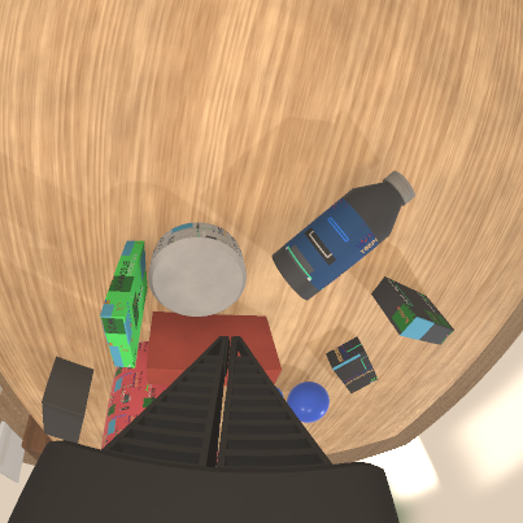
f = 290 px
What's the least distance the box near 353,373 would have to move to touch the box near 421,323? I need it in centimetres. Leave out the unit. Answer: 7.0
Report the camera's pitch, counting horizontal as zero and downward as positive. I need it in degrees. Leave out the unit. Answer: 54
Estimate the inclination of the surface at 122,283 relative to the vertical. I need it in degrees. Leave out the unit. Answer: 0
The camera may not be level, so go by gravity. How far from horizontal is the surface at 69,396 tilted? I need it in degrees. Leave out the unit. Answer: 90
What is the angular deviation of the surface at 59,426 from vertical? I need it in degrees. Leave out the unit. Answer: 90
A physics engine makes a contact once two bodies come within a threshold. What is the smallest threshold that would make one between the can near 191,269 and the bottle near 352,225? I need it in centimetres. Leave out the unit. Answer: 2.5
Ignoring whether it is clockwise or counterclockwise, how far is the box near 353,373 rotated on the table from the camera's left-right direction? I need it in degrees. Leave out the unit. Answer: 60
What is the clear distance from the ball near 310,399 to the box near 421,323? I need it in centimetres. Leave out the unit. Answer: 16.1
